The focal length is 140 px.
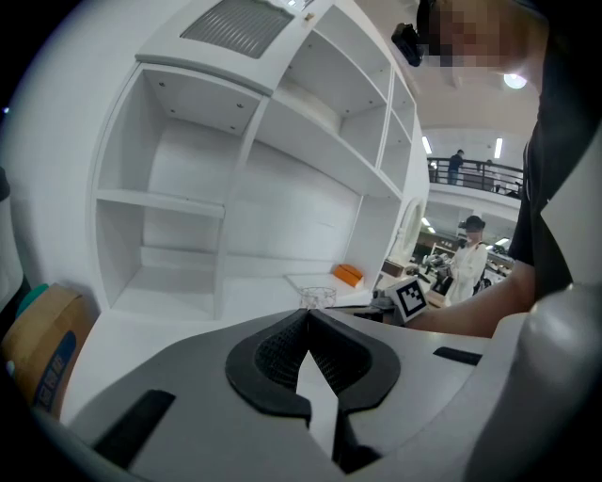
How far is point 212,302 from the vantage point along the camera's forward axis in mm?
319

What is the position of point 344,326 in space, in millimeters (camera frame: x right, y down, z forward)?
(25, 53, 79)

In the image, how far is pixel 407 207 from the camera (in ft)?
4.177

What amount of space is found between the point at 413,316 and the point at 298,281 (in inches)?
18.44

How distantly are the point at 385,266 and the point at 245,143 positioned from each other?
132.0 cm

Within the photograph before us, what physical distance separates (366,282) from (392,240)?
31.07 inches

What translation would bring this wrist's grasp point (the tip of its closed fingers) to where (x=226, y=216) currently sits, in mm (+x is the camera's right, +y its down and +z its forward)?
(-155, -97, 135)

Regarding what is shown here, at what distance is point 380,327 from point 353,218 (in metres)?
0.809

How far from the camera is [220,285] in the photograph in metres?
0.274

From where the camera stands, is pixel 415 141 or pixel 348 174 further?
pixel 415 141

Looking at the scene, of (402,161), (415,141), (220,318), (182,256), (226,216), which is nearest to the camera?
(226,216)

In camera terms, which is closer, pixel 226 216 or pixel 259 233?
pixel 226 216

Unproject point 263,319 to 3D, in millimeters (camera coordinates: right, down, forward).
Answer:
(-28, 55, 89)

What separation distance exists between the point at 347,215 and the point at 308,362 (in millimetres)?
711

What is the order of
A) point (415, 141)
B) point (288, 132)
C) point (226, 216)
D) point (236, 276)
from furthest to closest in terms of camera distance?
point (415, 141), point (236, 276), point (288, 132), point (226, 216)

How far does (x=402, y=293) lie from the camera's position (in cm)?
21.0

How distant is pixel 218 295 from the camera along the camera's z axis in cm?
27.7

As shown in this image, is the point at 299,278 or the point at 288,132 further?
the point at 299,278

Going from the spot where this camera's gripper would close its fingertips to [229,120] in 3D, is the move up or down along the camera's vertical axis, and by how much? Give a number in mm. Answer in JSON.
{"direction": "up", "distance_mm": 373}

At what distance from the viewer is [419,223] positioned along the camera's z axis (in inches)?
61.03

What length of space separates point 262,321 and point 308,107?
28.67 inches

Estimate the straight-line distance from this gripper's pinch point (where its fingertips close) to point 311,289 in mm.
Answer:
477

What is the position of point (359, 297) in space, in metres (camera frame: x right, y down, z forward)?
(0.264, 0.271, 0.630)

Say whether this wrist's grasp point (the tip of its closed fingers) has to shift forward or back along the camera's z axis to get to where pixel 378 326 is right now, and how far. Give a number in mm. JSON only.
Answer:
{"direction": "back", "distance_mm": 40}

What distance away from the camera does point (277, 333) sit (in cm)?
7.0

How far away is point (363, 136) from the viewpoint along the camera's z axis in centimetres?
47.9

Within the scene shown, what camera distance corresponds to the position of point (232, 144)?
388 millimetres
